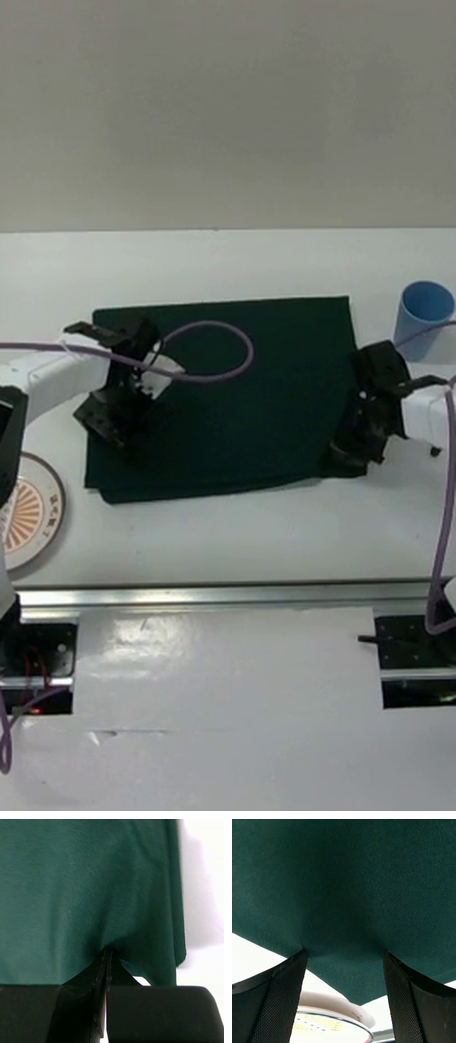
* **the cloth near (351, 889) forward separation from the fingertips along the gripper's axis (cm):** 0.7
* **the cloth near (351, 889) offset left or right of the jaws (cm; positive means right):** 0.6
